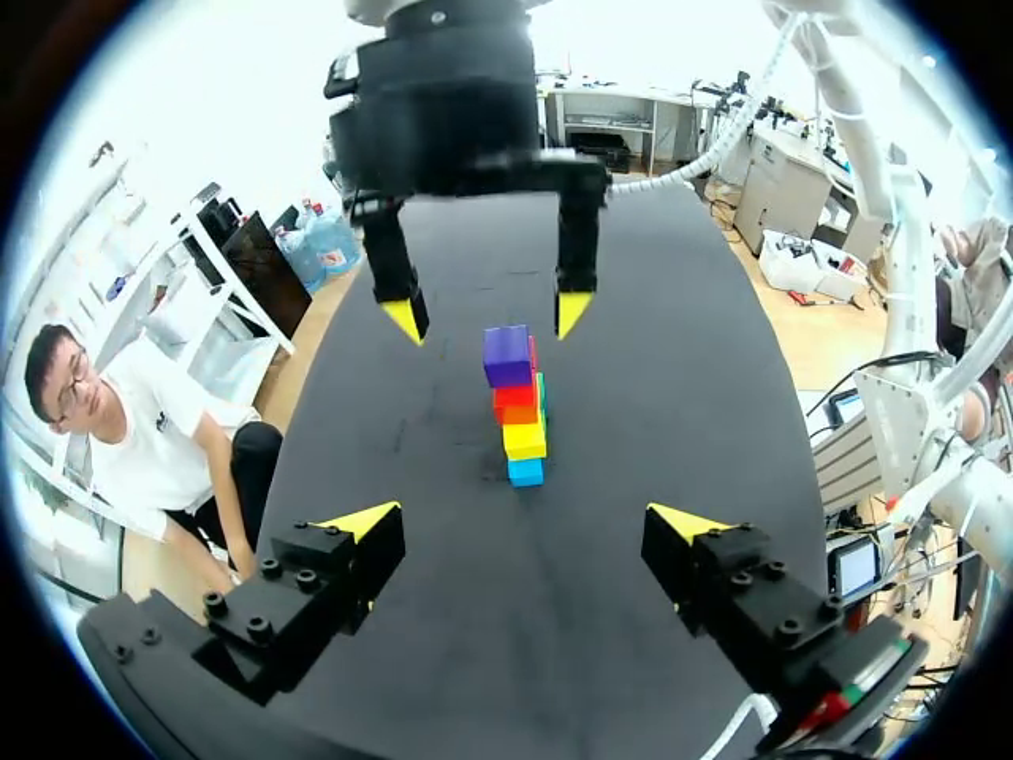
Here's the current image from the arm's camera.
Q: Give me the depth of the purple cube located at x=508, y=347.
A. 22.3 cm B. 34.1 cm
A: A
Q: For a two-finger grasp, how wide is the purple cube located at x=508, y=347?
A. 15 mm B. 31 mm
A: B
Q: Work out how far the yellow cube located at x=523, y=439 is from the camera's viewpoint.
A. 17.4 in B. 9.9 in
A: B
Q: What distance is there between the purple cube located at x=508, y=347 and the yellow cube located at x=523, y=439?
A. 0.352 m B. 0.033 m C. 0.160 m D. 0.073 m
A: D
